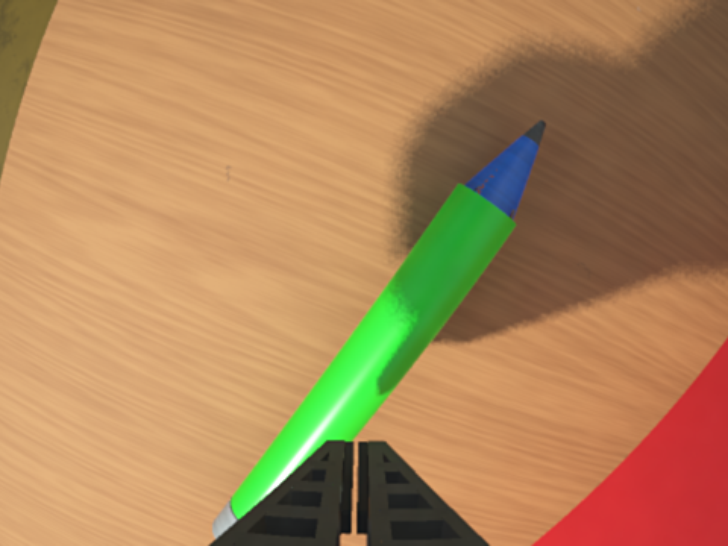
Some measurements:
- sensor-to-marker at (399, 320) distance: 0.108m
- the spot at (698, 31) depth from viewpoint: 0.108m
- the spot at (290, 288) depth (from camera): 0.122m
